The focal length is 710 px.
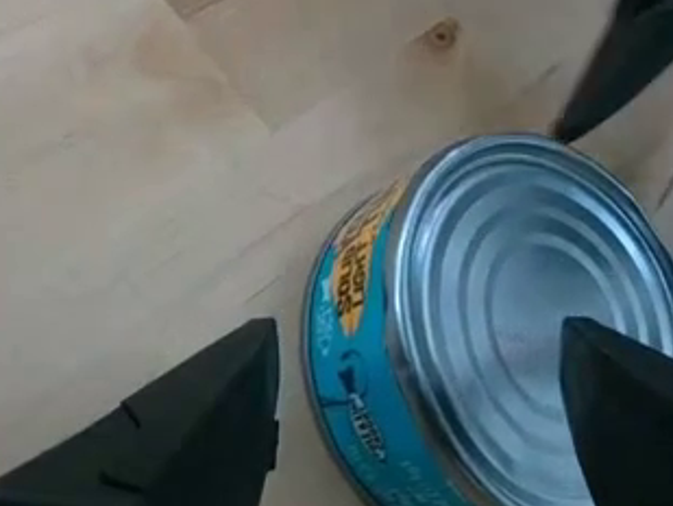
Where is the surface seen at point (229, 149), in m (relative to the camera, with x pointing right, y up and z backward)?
(-0.023, 0.022, -0.150)

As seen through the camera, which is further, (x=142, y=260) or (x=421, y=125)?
(x=421, y=125)

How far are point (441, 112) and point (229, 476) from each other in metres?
0.13

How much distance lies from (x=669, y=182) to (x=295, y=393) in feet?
0.50

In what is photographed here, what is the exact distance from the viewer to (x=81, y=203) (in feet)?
0.43

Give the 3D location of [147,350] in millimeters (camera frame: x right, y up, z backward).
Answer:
(-34, -17, -129)

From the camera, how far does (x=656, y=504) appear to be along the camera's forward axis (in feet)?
0.26

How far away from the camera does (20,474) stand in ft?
0.21

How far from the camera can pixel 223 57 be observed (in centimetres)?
15.7

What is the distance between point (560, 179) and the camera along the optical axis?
0.470 ft

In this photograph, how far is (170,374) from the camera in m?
0.09

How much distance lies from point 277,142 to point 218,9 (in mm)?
34

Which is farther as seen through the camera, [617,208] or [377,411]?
[617,208]

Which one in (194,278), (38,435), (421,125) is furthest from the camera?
(421,125)

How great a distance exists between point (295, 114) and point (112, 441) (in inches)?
4.17

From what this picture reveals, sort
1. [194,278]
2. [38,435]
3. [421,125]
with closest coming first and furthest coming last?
[38,435], [194,278], [421,125]

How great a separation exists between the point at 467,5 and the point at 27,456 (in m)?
0.16

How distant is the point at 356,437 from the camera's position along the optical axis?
13.0 centimetres

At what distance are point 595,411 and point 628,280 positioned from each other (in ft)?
0.19

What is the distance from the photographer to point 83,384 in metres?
0.12

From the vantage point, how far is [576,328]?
0.336 ft

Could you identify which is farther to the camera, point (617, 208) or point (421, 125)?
point (421, 125)

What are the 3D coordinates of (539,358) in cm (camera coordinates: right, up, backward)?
(3.7, -1.9, -12.7)
